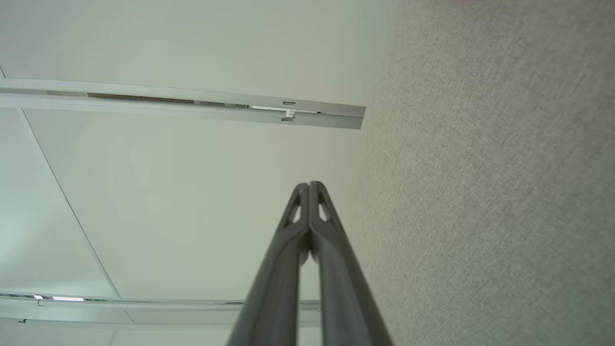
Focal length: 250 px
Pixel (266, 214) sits 37.6 inches from the camera.
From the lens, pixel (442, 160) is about 8.2 inches away.
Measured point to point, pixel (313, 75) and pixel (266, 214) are 21.1 inches apart.
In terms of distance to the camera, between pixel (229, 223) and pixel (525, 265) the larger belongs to pixel (229, 223).
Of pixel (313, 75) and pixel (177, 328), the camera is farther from pixel (177, 328).
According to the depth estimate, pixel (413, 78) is 10.2 inches from the camera.
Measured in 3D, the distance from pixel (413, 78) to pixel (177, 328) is 65.1 inches.
